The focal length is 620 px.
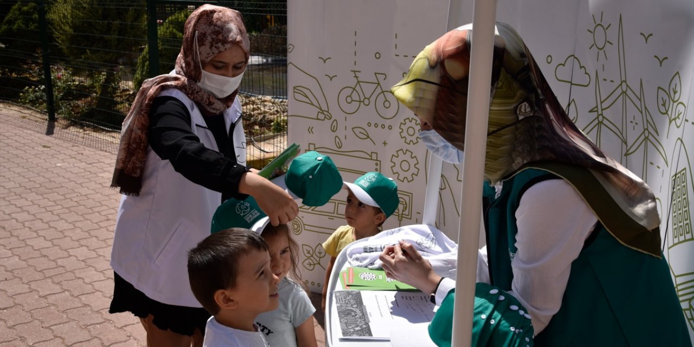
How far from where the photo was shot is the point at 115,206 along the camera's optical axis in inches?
251

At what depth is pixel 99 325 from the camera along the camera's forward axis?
406 centimetres

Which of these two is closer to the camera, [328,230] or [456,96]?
[456,96]

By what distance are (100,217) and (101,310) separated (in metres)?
2.00

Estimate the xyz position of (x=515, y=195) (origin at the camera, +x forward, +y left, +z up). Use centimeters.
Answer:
(149, -41, -5)

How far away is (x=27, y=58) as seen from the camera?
10.6m

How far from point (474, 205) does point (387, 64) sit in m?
2.52

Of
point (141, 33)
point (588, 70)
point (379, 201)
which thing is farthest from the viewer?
point (141, 33)

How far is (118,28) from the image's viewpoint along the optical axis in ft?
30.6

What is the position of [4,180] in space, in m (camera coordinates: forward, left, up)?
(6.95, 3.86, -0.08)

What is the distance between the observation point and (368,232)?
3.38 metres

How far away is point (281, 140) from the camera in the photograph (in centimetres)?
658

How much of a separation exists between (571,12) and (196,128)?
5.03ft

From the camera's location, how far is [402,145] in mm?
3803

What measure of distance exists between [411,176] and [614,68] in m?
1.89

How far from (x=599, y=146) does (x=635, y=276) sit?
2.83 feet

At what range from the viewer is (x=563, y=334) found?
1477mm

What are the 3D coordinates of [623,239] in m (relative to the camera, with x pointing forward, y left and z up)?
(1.39, -0.62, -0.15)

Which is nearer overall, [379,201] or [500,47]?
[500,47]

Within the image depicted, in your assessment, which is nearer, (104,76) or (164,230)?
(164,230)

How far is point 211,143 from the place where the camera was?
245 cm

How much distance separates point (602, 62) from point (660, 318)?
103 centimetres

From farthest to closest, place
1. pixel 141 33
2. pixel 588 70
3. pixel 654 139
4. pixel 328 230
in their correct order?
pixel 141 33 → pixel 328 230 → pixel 588 70 → pixel 654 139
